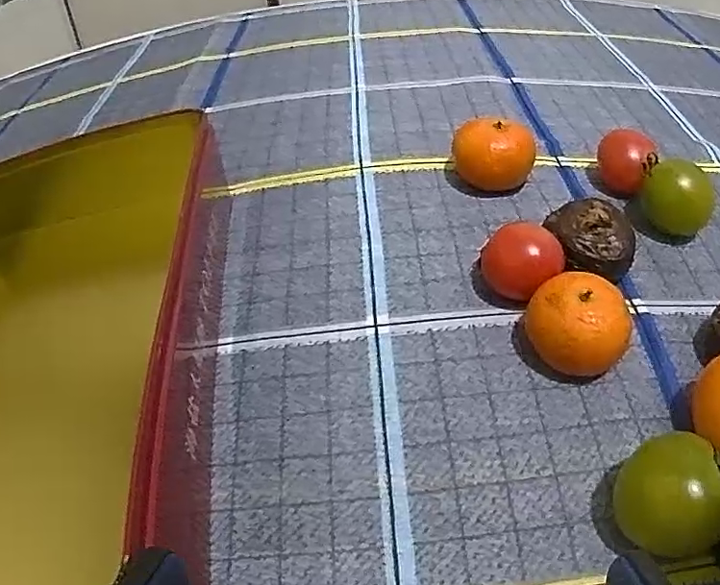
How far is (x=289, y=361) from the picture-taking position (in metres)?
0.214

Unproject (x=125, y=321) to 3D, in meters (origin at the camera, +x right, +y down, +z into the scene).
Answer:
(-0.100, 0.010, 0.239)

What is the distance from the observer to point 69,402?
21.1 centimetres

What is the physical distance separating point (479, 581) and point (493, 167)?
0.181 metres

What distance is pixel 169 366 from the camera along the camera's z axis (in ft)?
0.525

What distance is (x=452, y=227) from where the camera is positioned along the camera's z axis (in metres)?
0.260

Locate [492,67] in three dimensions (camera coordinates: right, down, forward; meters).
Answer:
(0.090, -0.162, 0.390)

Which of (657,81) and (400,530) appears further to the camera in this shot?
(657,81)

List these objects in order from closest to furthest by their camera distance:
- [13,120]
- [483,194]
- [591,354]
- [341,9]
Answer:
1. [591,354]
2. [483,194]
3. [13,120]
4. [341,9]

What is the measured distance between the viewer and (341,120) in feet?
1.131

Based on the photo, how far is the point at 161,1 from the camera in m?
0.911

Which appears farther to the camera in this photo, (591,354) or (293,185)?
(293,185)

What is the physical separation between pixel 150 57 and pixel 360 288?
0.388 meters

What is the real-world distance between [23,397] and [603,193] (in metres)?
0.280

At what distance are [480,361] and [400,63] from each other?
0.902ft

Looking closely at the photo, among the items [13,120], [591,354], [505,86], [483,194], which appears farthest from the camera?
[13,120]

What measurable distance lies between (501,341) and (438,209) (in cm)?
8.3

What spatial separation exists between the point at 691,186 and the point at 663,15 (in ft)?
1.316

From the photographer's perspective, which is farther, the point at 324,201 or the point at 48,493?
the point at 324,201

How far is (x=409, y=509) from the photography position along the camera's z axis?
0.547ft

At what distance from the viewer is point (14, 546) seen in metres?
0.167

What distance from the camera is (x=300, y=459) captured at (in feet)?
0.601

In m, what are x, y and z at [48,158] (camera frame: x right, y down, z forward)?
(-0.160, -0.074, 0.270)
